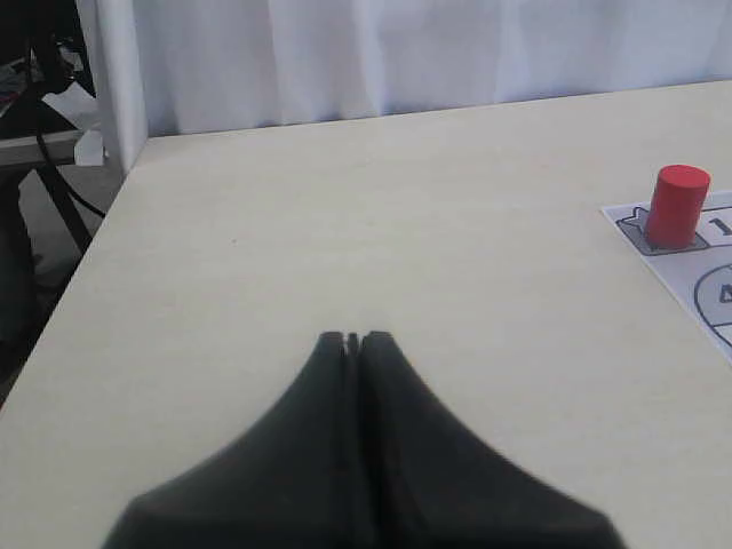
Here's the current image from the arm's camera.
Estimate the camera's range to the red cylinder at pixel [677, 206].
40.4 cm
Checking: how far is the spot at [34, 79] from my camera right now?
83.5 cm
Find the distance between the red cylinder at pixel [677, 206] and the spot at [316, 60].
40.7 cm
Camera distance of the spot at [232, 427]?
33.2 cm
